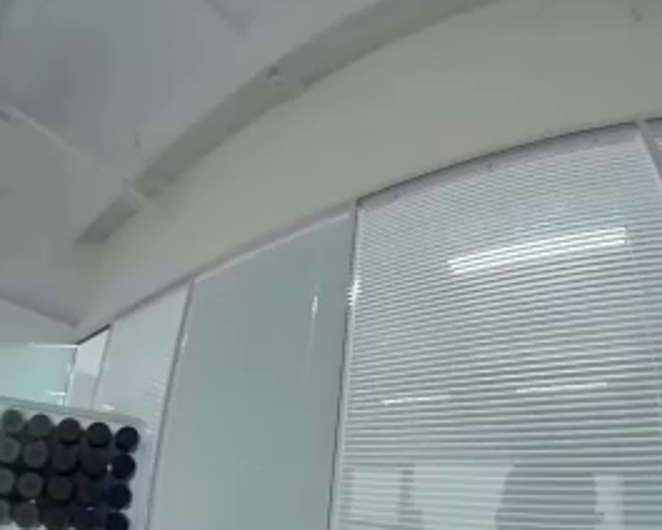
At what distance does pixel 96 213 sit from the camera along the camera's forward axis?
310.4cm

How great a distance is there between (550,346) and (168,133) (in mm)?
2583

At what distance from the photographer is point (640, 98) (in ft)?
3.596

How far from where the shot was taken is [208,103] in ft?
7.868

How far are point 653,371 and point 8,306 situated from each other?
4061 millimetres

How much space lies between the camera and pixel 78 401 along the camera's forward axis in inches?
97.00

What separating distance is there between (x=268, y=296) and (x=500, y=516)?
122.3cm

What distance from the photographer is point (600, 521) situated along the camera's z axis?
57.0cm

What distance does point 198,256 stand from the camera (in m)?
2.156

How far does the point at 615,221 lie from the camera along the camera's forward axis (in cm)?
95.2

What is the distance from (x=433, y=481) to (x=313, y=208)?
1238 millimetres

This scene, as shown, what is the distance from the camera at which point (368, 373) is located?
1.132m

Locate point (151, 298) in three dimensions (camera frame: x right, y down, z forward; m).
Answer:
(-1.136, 0.163, 2.322)

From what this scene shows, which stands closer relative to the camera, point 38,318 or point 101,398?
point 101,398

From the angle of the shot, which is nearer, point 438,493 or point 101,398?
point 438,493

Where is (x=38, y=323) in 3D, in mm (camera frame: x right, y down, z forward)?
(-2544, 328, 2889)

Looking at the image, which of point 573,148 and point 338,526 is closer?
point 338,526
